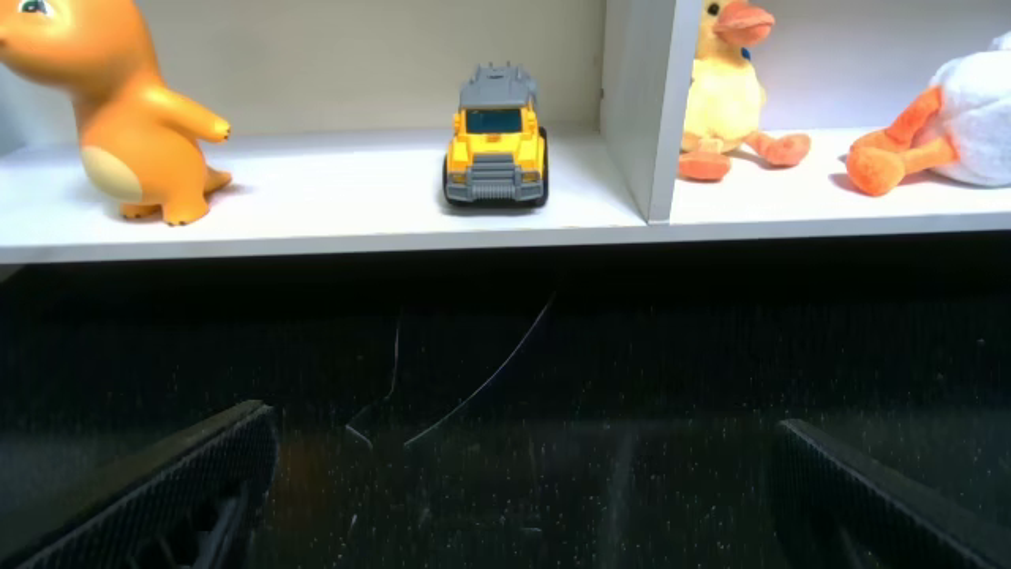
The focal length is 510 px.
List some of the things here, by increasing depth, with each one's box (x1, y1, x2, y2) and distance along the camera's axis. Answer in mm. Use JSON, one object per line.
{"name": "yellow toy truck", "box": [442, 65, 548, 207], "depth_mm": 281}
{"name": "orange dinosaur figurine", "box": [0, 0, 231, 226], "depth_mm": 290}
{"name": "white orange plush toy", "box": [847, 33, 1011, 196], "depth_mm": 292}
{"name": "yellow plush duck", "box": [679, 0, 810, 182], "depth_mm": 331}

